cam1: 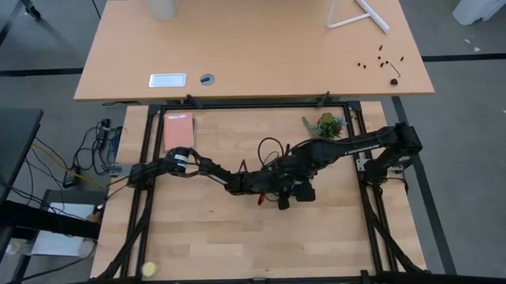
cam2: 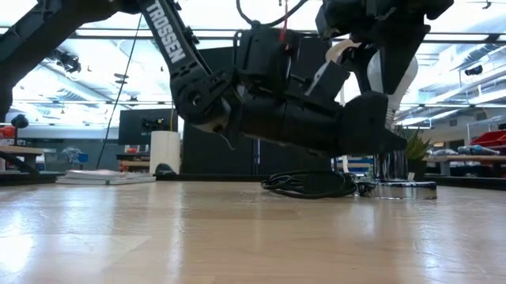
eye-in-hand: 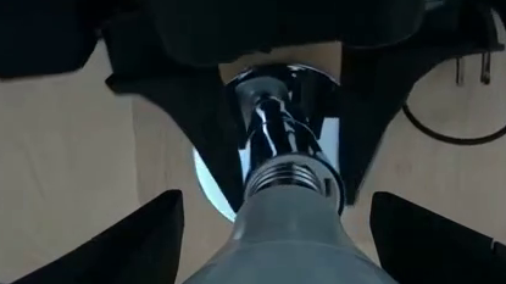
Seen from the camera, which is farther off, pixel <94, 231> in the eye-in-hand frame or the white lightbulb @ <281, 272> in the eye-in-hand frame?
pixel <94, 231> in the eye-in-hand frame
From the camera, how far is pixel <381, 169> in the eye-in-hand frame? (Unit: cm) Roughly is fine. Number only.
24
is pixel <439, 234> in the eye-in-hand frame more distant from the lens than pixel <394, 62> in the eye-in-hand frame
No.
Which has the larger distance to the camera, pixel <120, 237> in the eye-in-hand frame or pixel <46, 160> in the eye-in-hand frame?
pixel <46, 160> in the eye-in-hand frame
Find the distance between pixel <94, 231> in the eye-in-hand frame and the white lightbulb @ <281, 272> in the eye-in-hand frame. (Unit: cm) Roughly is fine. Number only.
22
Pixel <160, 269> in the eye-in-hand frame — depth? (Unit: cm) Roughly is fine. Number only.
8
